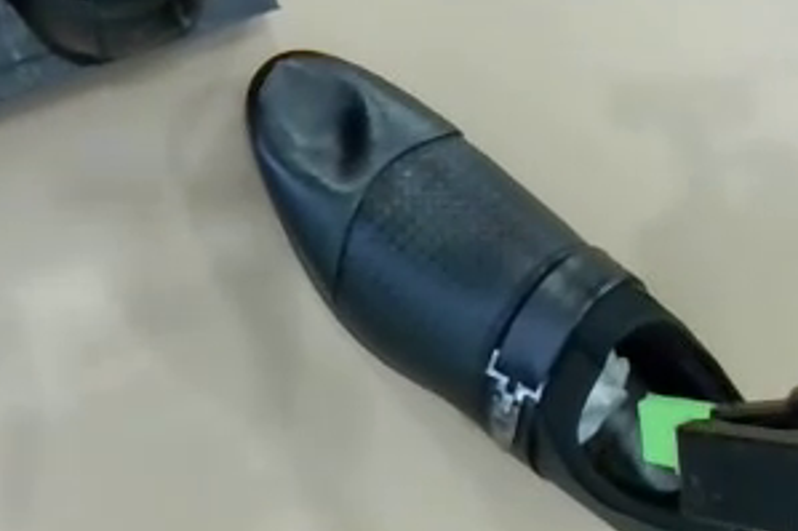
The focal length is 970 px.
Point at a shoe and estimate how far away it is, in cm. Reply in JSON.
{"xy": [431, 254], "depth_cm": 36.5}
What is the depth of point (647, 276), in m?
0.431
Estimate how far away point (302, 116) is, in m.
0.374
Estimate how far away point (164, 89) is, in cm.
39.9
